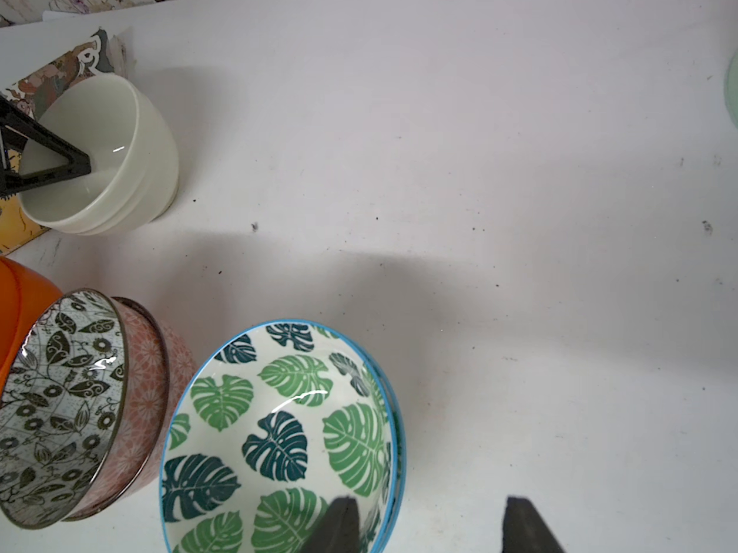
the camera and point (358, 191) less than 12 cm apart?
no
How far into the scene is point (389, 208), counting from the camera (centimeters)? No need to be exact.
roughly 27 cm
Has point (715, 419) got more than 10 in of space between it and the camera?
no
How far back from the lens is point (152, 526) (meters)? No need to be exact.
roughly 0.28 m
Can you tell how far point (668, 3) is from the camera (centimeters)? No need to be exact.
roughly 24 cm
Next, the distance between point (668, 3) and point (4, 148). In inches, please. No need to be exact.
roughly 18 in
